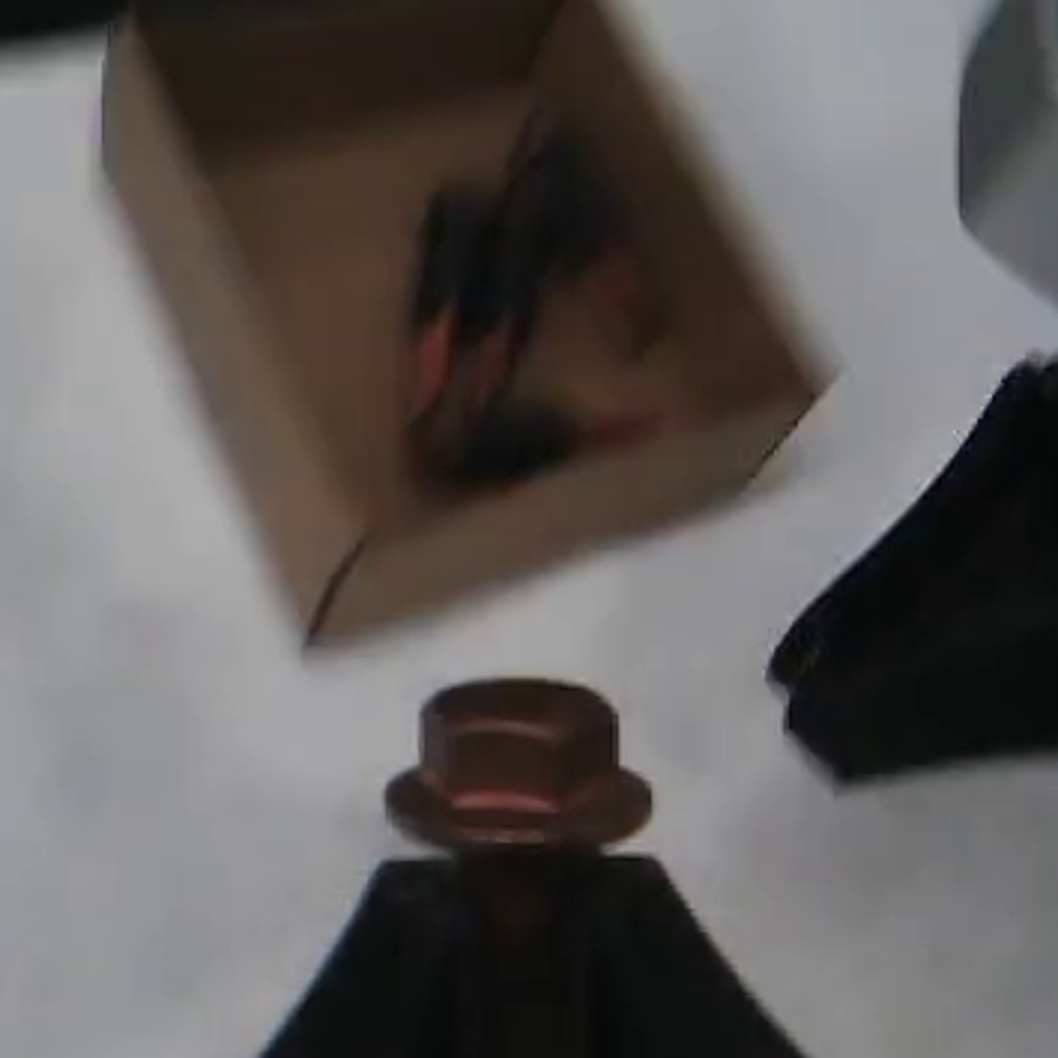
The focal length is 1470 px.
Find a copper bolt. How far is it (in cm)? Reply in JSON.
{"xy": [521, 772], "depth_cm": 10.5}
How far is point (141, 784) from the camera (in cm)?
36.1
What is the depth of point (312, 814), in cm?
36.8
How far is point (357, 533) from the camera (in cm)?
35.1
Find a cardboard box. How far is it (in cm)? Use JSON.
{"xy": [294, 476], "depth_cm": 37.6}
